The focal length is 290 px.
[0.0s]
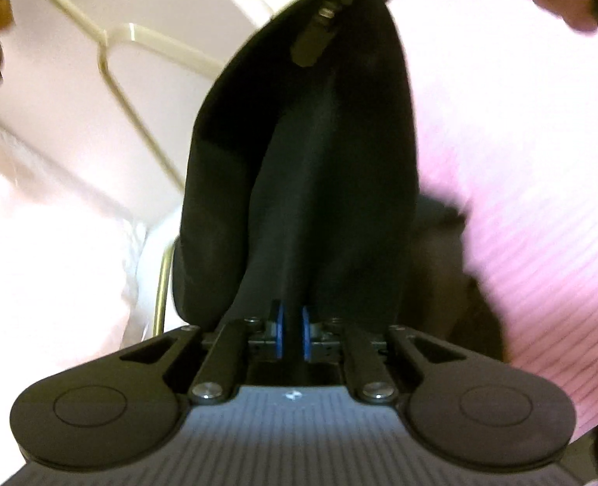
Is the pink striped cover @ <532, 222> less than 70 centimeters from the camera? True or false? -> True.
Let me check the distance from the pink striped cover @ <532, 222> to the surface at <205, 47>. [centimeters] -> 62.8 centimeters.
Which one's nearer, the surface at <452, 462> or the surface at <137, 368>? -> The surface at <452, 462>.
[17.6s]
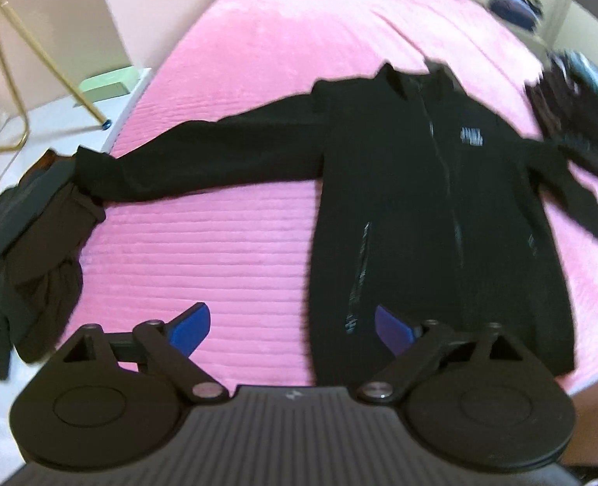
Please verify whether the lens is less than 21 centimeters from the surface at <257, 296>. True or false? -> False.
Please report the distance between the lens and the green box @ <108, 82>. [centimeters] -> 52.5 centimeters.
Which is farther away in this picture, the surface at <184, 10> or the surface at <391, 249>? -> The surface at <184, 10>.
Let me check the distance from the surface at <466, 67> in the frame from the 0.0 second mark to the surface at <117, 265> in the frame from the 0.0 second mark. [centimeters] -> 91.9 centimeters.
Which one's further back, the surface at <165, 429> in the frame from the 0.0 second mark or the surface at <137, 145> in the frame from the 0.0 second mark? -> The surface at <137, 145> in the frame from the 0.0 second mark.
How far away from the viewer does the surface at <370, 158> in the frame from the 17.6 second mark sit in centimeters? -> 44.1 centimeters.
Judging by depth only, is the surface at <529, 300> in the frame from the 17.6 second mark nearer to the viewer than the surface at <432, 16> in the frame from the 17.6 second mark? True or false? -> True.
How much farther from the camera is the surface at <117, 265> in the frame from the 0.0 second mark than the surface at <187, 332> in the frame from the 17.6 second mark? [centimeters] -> 54.4 centimeters.
